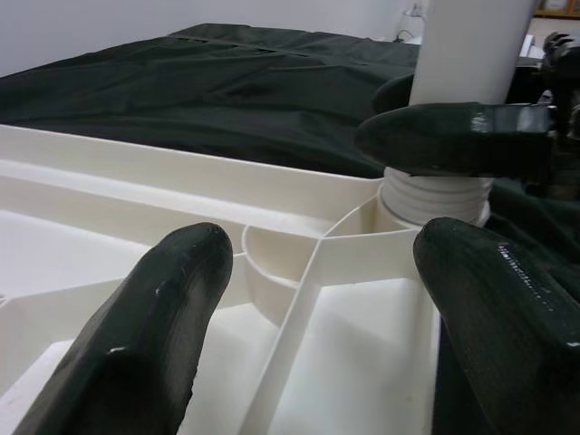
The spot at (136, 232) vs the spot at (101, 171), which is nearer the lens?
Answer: I'd say the spot at (136, 232).
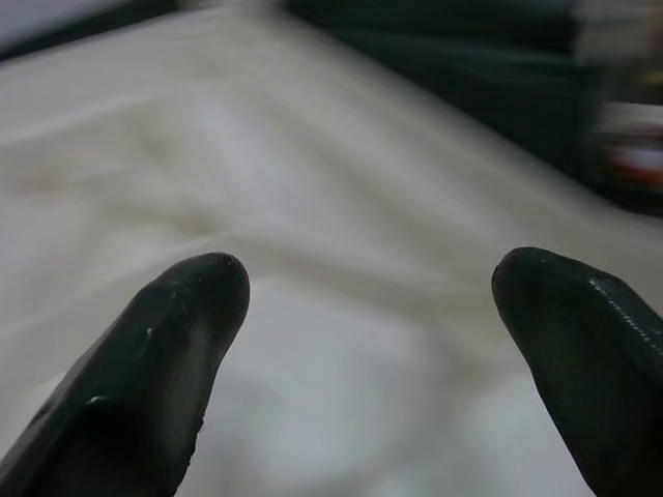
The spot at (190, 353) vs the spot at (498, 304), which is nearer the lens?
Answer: I'd say the spot at (190, 353).
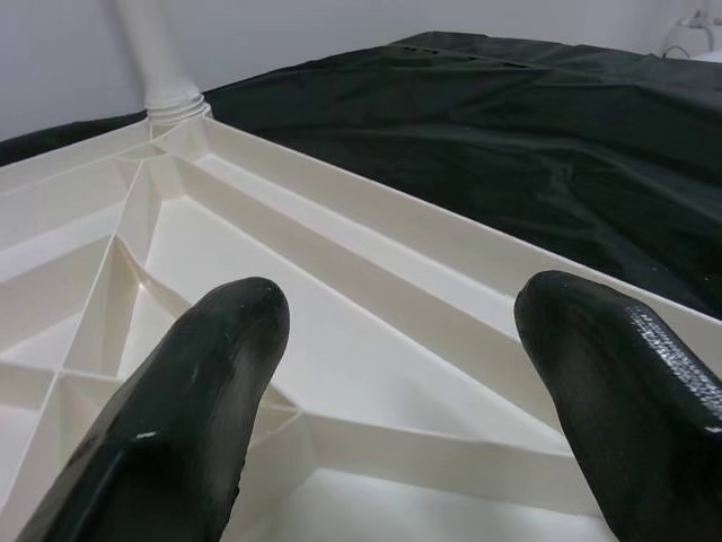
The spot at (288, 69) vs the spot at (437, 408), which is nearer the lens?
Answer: I'd say the spot at (437, 408).
